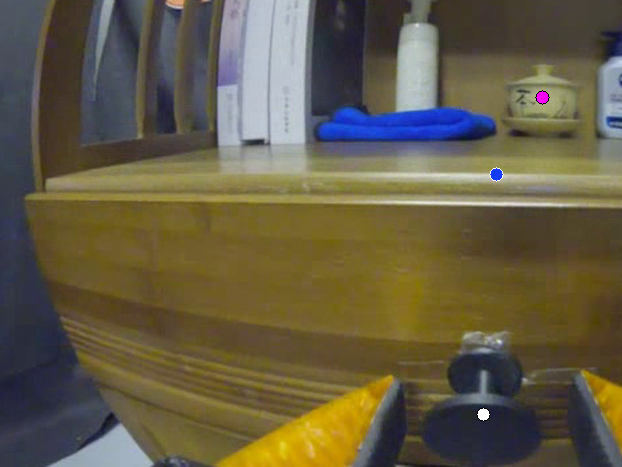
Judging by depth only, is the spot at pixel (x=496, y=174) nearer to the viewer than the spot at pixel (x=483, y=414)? No.
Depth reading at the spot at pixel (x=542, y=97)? 33.7 cm.
